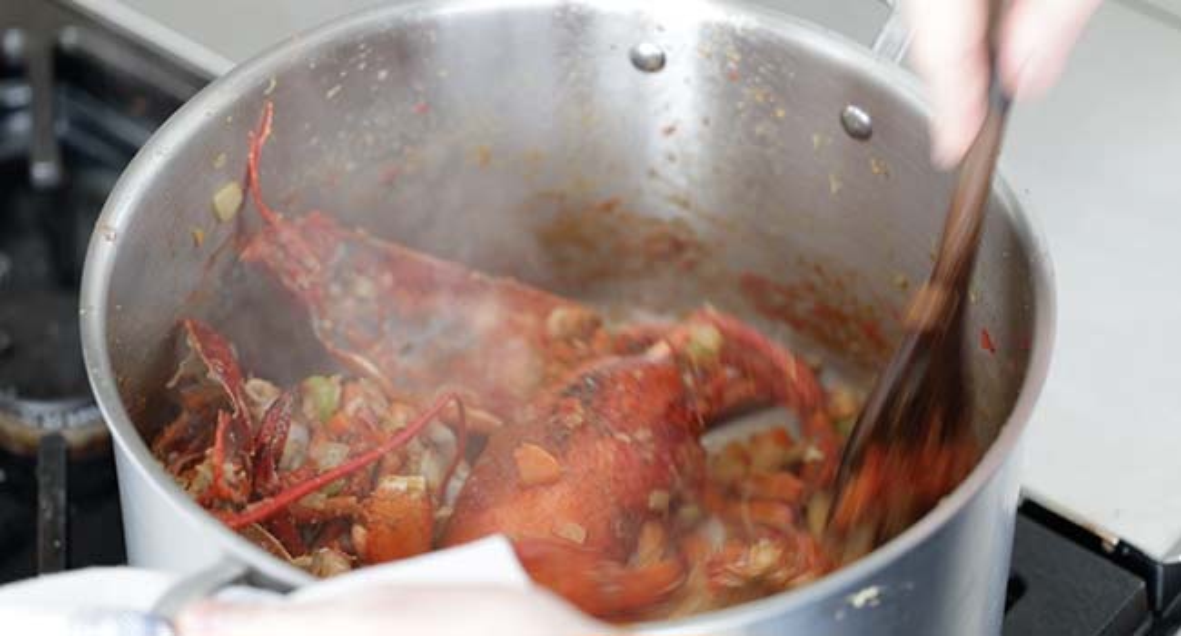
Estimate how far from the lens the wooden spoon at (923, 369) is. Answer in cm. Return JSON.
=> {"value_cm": 85.5}
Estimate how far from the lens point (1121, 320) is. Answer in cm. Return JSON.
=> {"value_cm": 94.8}
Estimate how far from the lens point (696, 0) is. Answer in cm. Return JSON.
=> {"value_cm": 89.5}
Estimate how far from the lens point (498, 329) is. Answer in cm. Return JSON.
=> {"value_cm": 98.9}
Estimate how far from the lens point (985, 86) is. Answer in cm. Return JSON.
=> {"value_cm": 80.7}
